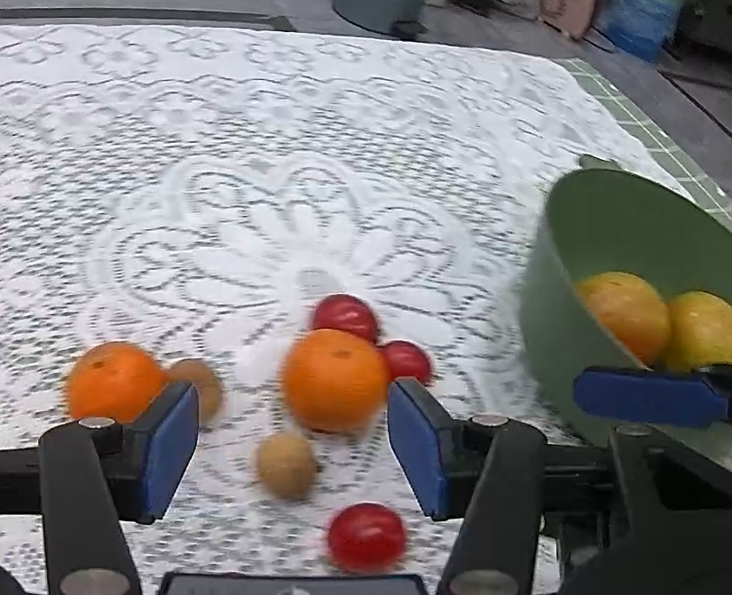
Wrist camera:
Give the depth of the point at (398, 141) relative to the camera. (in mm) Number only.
501
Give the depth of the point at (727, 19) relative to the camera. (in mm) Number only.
2530
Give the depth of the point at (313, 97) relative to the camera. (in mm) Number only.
511
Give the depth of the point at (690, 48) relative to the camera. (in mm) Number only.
2666
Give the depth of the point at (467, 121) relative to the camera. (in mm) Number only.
566
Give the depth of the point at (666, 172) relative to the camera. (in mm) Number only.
639
